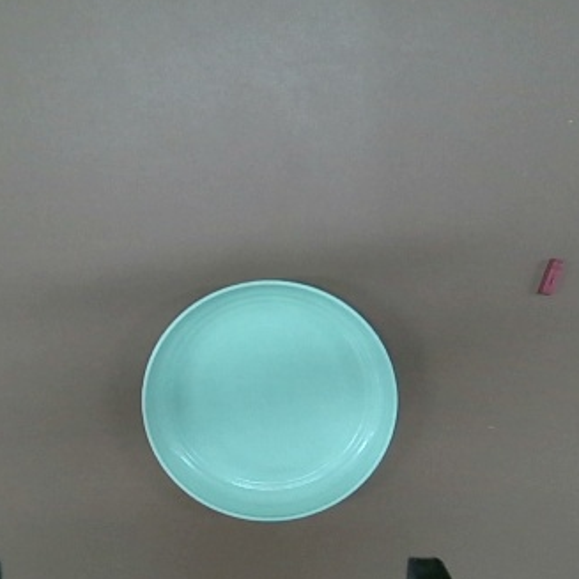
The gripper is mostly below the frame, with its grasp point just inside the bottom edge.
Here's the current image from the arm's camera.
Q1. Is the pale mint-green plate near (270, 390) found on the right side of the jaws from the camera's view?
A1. yep

